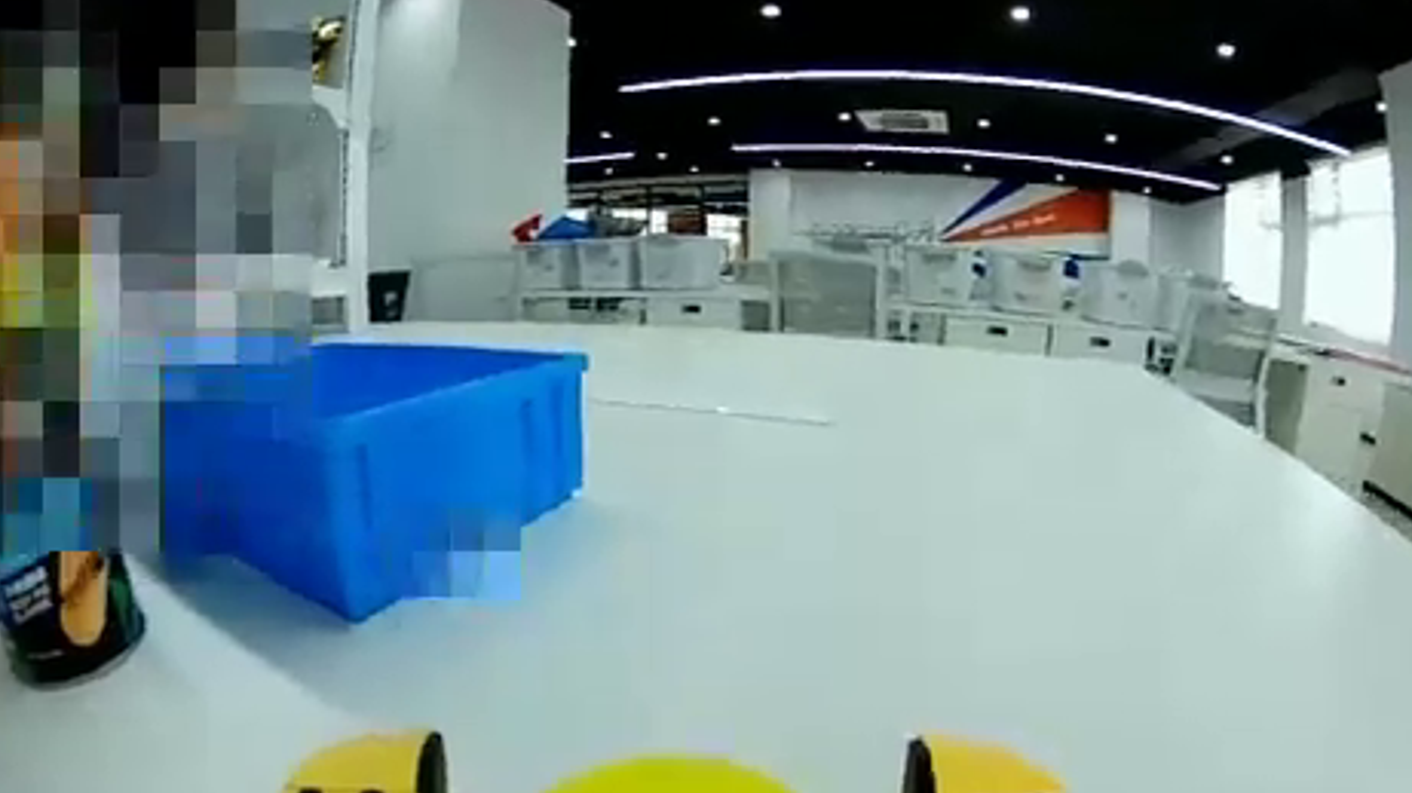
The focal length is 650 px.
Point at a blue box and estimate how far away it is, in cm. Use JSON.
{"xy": [369, 473], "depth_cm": 19.9}
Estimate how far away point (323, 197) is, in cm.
117.8
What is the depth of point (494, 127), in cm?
291.9
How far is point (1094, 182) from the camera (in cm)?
499.1
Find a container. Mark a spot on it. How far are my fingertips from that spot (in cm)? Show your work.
Where the fingertips would meet: at (723, 696), depth ≈ 12.8 cm
Container: at (675, 261), depth ≈ 262.8 cm
Forward = object depth − fingertip depth = 262.8 − 12.8 = 250.0 cm
Right of the fingertips ≈ 1.1 cm
Down from the fingertips ≈ -76.6 cm
Total distance = √(forward² + right² + down²) = √(250.0² + 1.1² + (-76.6)²) = 261.5 cm
